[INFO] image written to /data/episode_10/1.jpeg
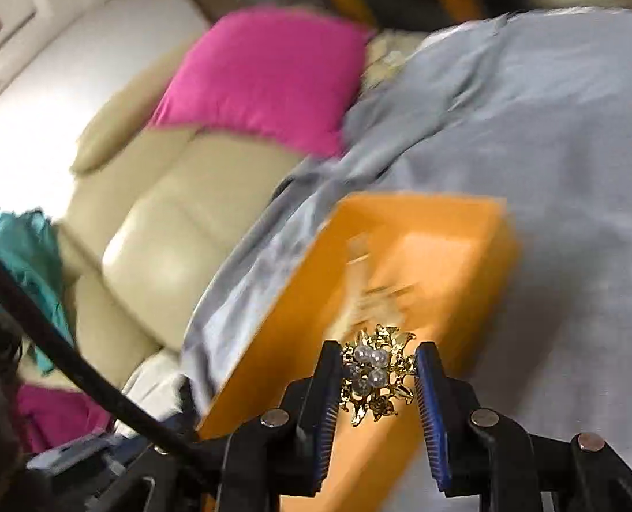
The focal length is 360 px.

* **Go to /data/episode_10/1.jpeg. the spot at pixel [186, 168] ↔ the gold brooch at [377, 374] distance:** 639 mm
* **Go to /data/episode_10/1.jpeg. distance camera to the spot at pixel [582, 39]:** 355 mm
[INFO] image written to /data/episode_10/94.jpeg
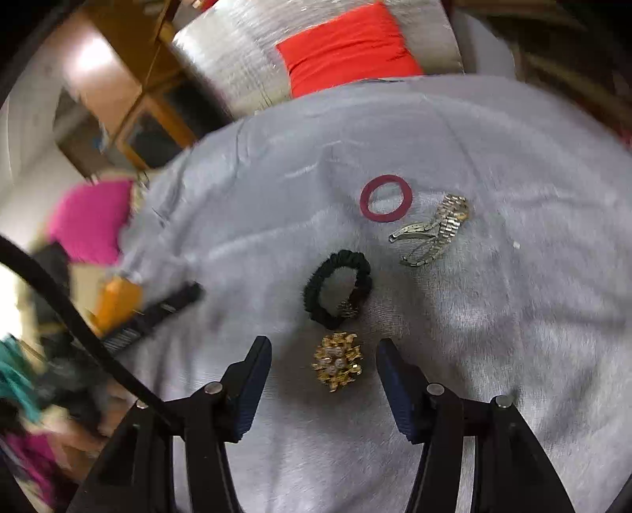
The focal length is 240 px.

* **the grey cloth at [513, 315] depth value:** 116 mm
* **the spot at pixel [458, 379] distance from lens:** 114 mm
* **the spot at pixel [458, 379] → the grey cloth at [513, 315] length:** 54 mm
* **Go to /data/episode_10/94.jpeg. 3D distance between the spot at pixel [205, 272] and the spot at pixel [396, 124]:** 349 mm
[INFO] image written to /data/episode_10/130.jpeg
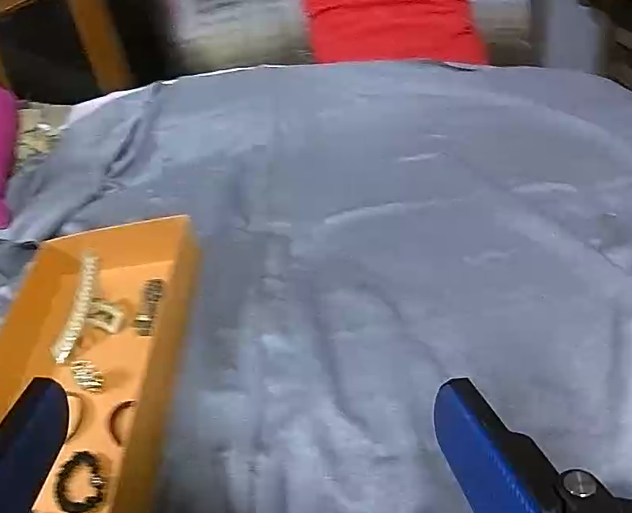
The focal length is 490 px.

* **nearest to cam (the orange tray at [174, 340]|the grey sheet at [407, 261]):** the orange tray
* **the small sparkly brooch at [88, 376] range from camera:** 407 mm
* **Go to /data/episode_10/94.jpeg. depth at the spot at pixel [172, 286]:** 335 mm
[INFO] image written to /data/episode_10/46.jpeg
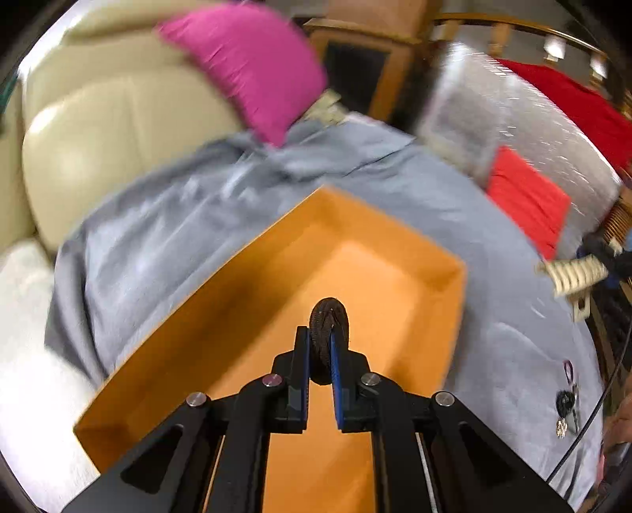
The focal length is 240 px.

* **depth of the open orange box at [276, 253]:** 268 mm
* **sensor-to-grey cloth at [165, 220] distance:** 292 mm
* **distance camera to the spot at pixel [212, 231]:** 289 mm
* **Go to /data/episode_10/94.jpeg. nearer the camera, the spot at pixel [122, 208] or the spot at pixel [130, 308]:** the spot at pixel [130, 308]
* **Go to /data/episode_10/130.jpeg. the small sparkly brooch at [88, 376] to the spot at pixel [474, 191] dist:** 479 mm
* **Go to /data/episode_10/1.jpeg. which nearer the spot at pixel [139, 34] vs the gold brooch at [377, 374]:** the gold brooch at [377, 374]
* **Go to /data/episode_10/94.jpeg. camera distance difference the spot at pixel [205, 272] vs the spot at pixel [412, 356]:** 172 mm
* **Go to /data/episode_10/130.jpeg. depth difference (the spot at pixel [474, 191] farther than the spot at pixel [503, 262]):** 103 mm
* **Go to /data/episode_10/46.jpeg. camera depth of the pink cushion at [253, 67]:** 318 mm
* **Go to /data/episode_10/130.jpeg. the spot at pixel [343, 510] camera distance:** 331 mm
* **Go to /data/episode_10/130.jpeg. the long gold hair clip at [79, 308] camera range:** 455 mm
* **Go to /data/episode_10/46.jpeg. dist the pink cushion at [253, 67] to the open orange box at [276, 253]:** 367 mm
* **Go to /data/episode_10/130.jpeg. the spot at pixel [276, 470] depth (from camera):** 352 mm
